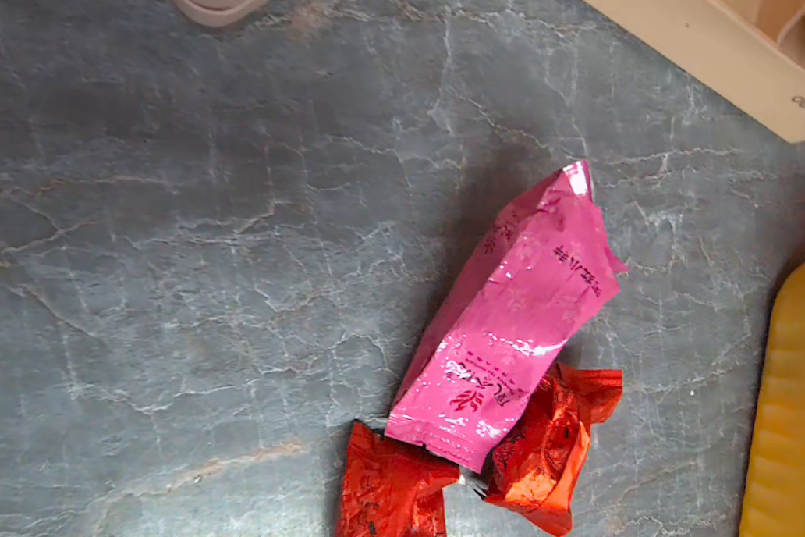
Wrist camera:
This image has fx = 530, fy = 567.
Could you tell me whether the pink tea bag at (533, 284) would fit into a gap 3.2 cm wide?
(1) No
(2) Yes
(1) No
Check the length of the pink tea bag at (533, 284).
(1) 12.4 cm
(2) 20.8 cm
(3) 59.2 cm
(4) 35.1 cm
(1) 12.4 cm
